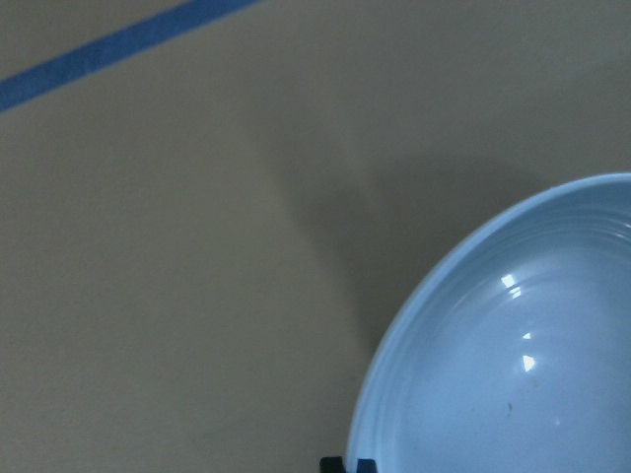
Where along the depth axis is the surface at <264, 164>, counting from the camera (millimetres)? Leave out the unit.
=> 198
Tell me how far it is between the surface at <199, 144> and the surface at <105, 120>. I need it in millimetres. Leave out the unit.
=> 39
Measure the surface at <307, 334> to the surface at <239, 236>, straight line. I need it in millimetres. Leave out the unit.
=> 53
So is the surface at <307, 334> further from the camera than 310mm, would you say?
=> No
